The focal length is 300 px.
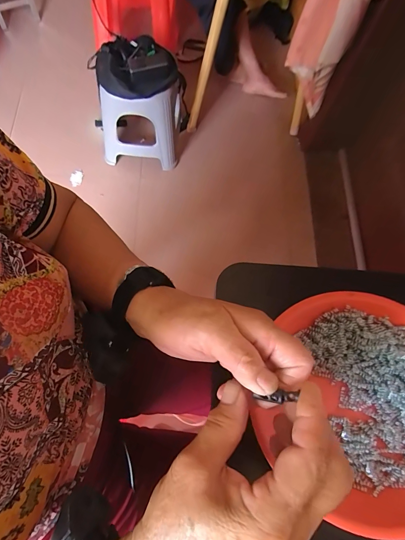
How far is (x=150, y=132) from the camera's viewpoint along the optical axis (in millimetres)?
1358

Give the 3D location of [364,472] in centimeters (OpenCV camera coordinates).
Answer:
(13.6, 17.7, 25.7)

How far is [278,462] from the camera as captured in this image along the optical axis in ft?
0.50

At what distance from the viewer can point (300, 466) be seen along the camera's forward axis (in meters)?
0.15

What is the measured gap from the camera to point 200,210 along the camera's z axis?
1823mm

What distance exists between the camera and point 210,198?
5.835ft

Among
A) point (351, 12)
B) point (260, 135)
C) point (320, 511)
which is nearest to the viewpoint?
point (320, 511)

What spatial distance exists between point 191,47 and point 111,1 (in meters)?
0.41

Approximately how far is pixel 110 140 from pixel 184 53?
760 millimetres

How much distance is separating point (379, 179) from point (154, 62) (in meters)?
0.91

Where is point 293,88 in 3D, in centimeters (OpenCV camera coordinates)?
(35.7, -73.9, 142.4)

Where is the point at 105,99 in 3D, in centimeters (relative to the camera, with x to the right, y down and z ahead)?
(-35.4, -58.3, 108.0)

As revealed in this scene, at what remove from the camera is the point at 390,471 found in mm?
259

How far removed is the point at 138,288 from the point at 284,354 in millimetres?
119

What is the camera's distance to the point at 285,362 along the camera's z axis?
0.20 m

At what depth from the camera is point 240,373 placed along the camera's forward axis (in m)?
0.19

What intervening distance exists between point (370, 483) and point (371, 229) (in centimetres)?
116.5

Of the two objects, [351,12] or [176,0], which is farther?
[176,0]

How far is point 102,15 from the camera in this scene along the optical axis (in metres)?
1.18

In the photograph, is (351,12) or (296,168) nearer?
(351,12)

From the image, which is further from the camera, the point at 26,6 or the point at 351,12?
the point at 26,6

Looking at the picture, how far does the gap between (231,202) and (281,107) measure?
465mm

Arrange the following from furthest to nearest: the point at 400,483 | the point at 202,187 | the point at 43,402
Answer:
the point at 202,187 → the point at 400,483 → the point at 43,402
